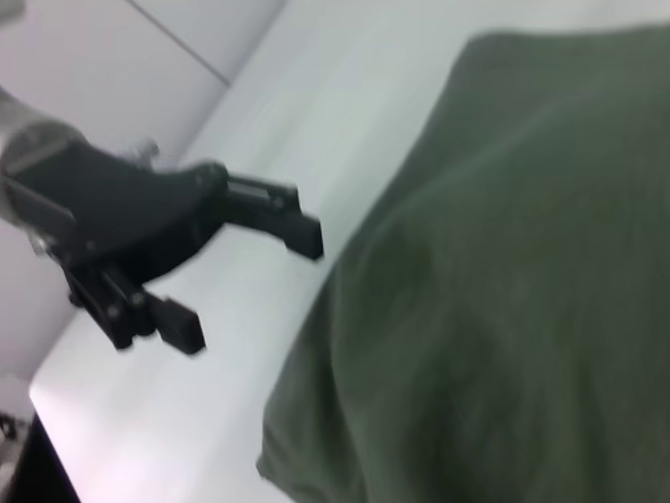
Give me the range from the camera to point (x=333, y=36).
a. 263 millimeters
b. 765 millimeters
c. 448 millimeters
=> b
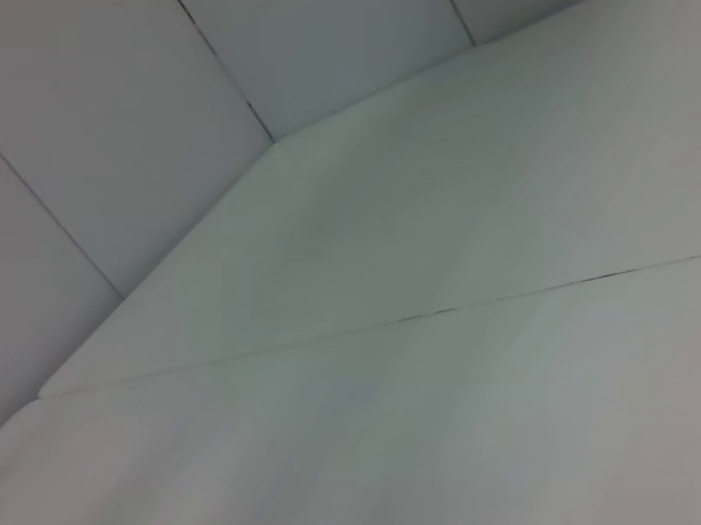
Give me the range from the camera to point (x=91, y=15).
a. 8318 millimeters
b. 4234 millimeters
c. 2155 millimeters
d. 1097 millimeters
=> d
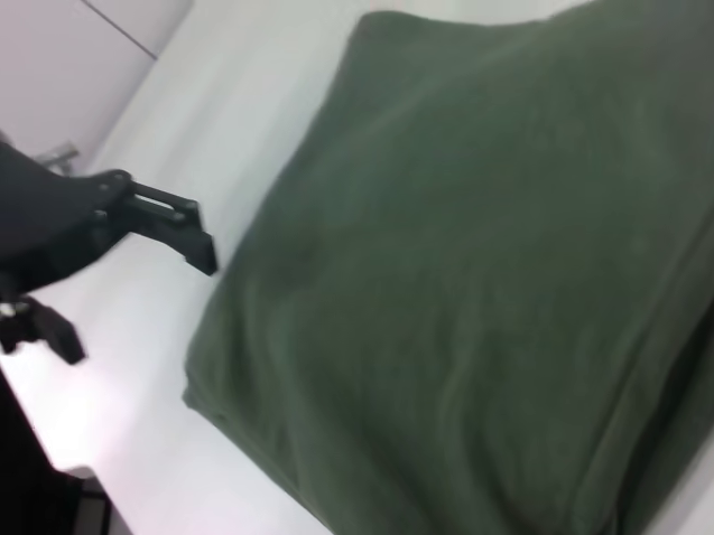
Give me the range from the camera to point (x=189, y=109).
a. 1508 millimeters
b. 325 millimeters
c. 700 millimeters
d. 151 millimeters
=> c
